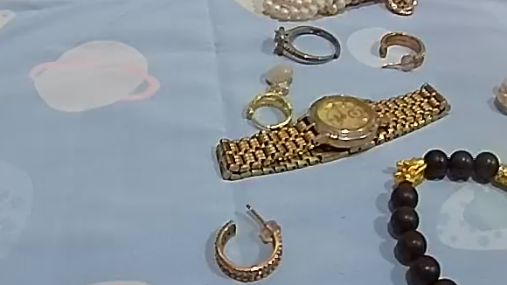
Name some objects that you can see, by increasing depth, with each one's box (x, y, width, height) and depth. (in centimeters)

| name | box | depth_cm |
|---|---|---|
| gold ring | [214, 205, 68, 77] | 13.9 |
| gold wristwatch | [216, 85, 233, 95] | 15.5 |

